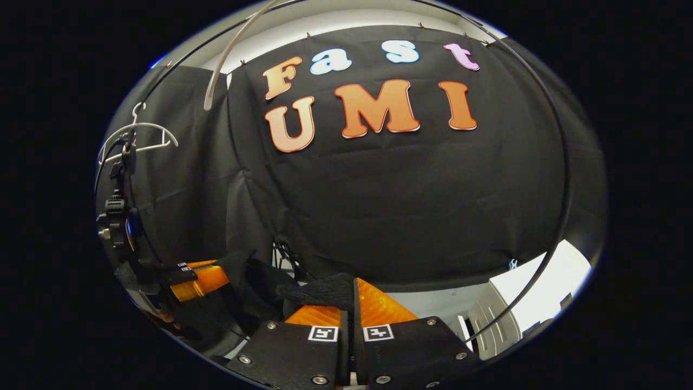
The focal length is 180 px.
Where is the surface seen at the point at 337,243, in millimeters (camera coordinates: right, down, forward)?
(-66, 311, 1036)

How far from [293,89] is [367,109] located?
47.7 centimetres

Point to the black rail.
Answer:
(567, 162)

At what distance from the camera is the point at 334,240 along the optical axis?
3.390ft

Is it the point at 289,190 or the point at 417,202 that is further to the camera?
the point at 289,190

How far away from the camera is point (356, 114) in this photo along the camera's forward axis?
74.2 centimetres

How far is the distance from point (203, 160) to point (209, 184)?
0.180 metres

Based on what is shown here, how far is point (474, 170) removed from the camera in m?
0.706

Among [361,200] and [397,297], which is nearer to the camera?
[361,200]

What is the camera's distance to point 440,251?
90.0 cm

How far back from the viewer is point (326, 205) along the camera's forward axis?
956 mm

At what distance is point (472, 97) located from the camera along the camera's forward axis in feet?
1.922

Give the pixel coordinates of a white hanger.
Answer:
(135, 124)

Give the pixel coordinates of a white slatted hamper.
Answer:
(498, 324)

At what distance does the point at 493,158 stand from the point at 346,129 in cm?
80.4

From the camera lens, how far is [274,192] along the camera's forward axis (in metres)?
1.065

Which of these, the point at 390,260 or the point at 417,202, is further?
the point at 390,260

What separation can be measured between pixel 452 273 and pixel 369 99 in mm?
1310

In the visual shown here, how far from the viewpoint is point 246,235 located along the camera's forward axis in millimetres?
957

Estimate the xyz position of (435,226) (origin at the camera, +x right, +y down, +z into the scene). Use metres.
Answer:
(0.476, 0.168, 0.854)
